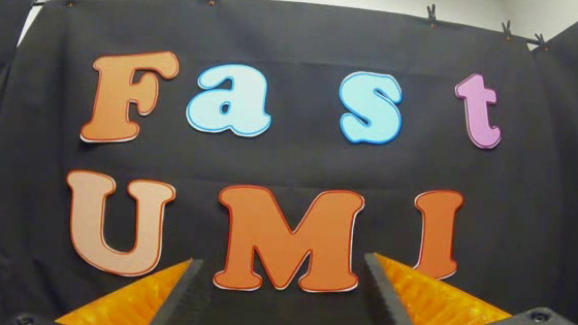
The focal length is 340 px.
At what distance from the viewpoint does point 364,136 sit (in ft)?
2.665

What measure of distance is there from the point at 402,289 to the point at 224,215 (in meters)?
0.658

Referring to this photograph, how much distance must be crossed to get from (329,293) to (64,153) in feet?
2.590

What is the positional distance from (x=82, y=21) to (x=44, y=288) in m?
0.958

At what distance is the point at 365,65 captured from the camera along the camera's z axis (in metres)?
0.869

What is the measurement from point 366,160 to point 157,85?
1.911ft

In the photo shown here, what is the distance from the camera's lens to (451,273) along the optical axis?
76.6cm

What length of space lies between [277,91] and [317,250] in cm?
45.9

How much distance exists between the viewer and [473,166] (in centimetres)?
81.7

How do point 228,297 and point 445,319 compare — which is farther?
point 228,297

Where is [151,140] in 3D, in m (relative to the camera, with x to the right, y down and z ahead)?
(-0.341, -0.052, 0.767)

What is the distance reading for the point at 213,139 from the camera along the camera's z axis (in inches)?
30.77

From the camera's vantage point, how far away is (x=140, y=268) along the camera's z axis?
0.712 m

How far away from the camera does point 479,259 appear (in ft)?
2.537

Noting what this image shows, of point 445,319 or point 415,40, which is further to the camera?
point 415,40

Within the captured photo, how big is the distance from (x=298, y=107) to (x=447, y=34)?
1.993ft

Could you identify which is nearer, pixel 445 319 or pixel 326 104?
pixel 445 319

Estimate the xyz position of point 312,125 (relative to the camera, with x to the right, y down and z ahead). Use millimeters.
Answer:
(58, -103, 812)

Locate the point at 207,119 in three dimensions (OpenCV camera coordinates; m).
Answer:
(-0.201, -0.119, 0.793)

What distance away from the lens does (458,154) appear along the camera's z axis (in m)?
0.821

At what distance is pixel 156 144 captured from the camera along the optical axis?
0.766 m
